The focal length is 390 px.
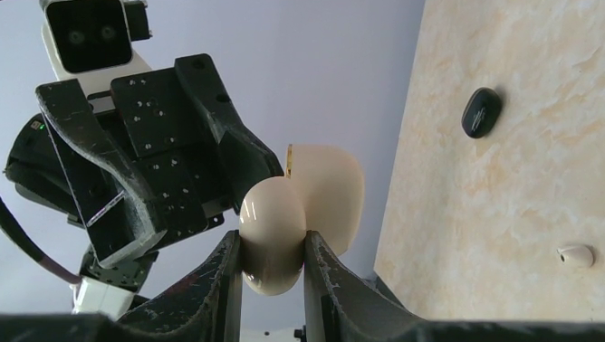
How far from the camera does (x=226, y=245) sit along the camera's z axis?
0.121 meters

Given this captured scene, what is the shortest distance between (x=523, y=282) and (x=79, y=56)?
0.380 metres

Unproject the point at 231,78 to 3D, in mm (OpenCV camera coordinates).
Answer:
(-149, -192, 813)

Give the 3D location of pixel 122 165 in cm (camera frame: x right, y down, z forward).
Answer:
(-7.5, -0.2, 15.9)

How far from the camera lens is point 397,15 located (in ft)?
2.701

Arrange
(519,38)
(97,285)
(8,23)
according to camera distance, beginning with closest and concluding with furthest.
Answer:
1. (97,285)
2. (519,38)
3. (8,23)

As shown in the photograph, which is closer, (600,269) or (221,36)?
(600,269)

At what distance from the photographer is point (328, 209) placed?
0.493 feet

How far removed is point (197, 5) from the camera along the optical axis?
31.60 inches

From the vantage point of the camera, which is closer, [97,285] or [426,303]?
[97,285]

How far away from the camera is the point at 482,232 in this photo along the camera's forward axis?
16.51 inches

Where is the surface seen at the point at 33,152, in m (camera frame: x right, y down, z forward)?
(-0.185, -0.013, 0.259)

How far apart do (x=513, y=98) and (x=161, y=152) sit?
0.356m

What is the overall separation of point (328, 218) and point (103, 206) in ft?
0.383

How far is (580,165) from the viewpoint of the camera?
0.992ft

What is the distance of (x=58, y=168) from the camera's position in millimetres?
263

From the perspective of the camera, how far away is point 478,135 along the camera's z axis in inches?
17.48

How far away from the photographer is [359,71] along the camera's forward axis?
82.4 cm

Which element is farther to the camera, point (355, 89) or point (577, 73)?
point (355, 89)

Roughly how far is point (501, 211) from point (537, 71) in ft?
0.451

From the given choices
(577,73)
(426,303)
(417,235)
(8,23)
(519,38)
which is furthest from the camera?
(8,23)

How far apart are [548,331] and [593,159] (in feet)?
1.047

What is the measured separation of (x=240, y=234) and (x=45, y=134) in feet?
0.691
